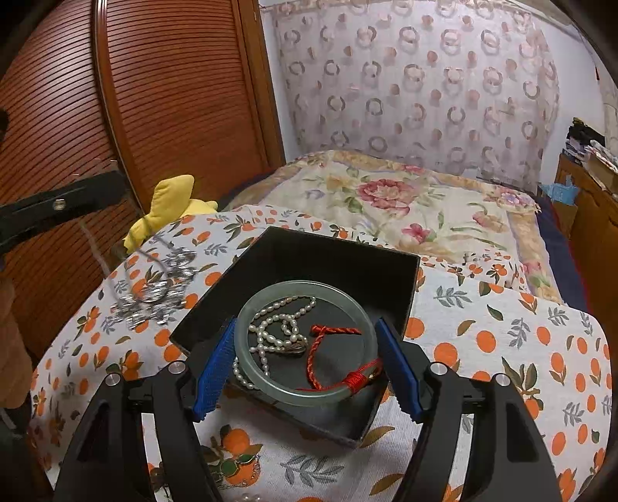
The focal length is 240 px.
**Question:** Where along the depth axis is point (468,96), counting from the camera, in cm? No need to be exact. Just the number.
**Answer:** 110

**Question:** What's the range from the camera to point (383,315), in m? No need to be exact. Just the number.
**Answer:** 0.18

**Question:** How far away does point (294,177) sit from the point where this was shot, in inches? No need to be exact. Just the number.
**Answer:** 41

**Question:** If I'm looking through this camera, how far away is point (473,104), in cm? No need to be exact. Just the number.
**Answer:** 112

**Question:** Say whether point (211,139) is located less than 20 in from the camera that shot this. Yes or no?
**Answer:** no

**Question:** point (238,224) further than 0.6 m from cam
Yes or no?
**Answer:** no

